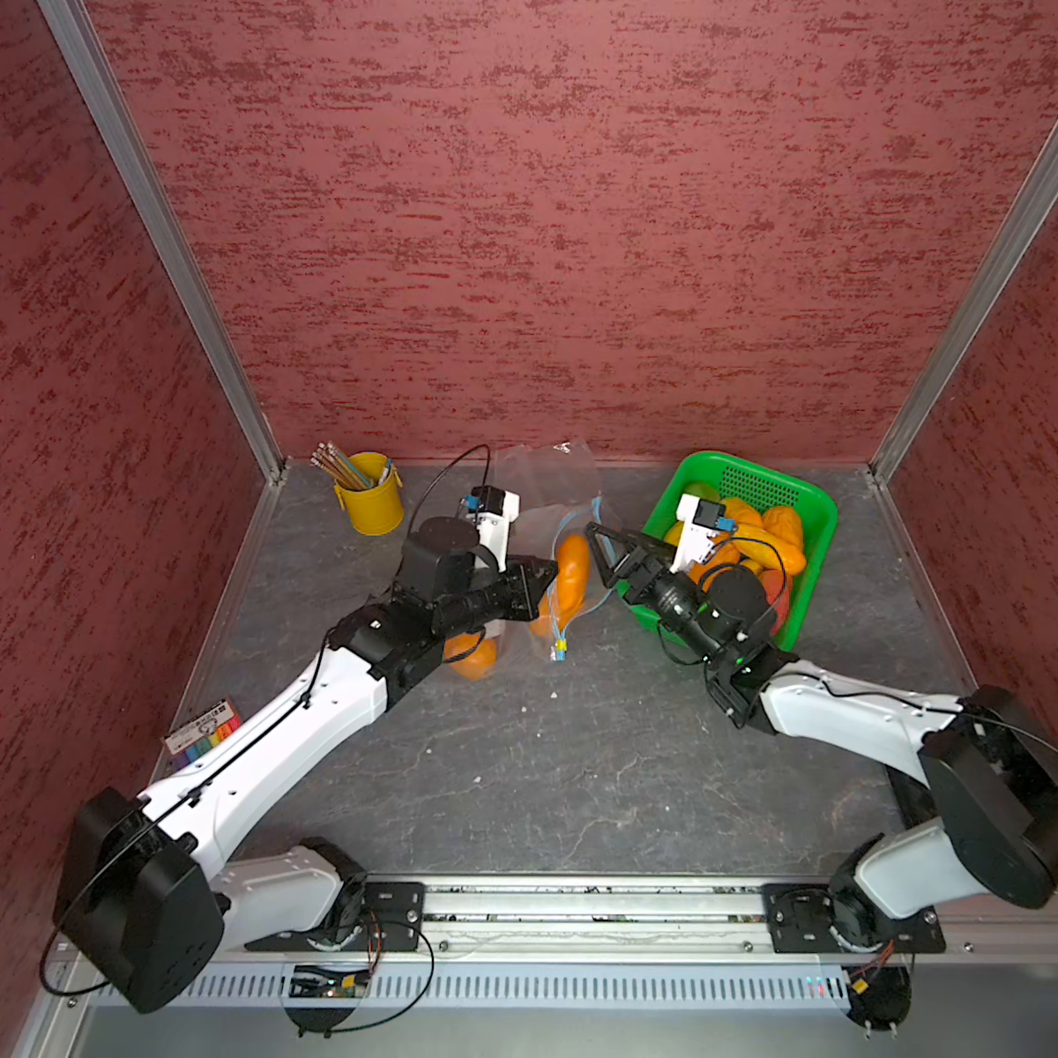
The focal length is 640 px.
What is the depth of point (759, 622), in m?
0.618
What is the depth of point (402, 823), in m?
0.825
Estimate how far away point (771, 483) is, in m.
1.097
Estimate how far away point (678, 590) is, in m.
0.715
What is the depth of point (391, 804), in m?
0.840
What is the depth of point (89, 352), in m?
0.777
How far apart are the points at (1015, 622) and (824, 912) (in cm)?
50.0
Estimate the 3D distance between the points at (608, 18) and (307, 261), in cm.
51.7
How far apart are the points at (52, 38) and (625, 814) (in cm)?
113.8
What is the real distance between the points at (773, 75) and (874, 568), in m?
0.753
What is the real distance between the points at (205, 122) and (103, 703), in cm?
74.4
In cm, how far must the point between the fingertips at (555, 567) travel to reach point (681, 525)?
15.8
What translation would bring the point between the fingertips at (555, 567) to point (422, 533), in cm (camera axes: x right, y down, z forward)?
-12.2, -4.3, -18.3
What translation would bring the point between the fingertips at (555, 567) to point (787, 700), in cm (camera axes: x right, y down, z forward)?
22.0, 11.6, -16.1
